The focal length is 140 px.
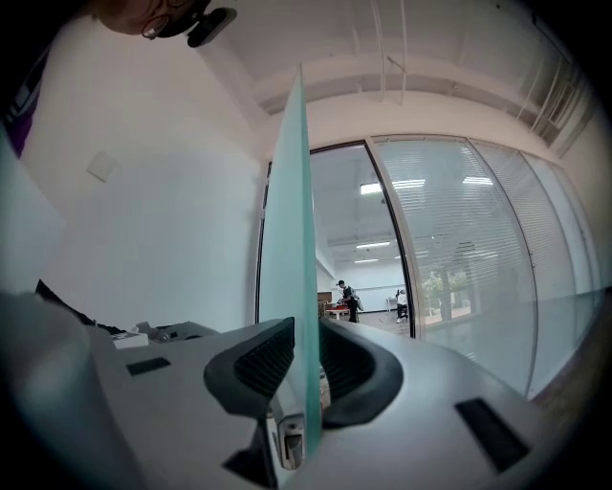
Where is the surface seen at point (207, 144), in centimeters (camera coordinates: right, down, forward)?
(-50.9, -53.4, 57.7)

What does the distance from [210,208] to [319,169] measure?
2566 millimetres

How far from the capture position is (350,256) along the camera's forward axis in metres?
4.920

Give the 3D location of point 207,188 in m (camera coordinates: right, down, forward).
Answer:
(-0.476, -0.287, 0.592)

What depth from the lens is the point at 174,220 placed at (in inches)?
17.48

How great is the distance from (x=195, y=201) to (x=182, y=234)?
0.168m

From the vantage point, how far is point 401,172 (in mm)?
884

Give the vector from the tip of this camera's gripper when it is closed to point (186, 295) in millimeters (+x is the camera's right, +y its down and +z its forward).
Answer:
(-441, 128, 337)

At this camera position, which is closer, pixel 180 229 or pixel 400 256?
pixel 180 229

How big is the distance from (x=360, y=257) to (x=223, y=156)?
480.4cm

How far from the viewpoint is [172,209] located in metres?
0.437

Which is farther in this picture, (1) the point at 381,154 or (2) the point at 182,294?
(1) the point at 381,154

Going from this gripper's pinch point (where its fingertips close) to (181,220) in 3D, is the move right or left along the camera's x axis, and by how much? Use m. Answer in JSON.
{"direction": "left", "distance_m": 0.490}

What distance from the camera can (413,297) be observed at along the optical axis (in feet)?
2.079

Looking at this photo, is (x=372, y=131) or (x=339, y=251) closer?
(x=372, y=131)

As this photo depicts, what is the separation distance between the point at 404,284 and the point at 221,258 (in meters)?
0.961

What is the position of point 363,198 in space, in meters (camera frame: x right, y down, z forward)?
(1.434, -1.206, 3.334)

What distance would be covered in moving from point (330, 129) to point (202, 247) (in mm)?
1568

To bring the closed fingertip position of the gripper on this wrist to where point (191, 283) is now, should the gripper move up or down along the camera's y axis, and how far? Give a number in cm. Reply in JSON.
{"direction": "down", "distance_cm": 8.9}

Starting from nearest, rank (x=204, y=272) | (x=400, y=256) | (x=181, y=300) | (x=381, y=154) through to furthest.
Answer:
(x=181, y=300) → (x=204, y=272) → (x=400, y=256) → (x=381, y=154)

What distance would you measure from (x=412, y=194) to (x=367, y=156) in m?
0.524

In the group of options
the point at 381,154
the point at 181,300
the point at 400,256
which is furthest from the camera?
the point at 381,154

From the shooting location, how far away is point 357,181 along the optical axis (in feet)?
9.478

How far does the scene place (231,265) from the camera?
0.694 metres

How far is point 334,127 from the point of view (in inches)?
48.91

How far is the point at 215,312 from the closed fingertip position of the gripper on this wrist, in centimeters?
63.4

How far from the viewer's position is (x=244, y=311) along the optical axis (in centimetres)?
71.4
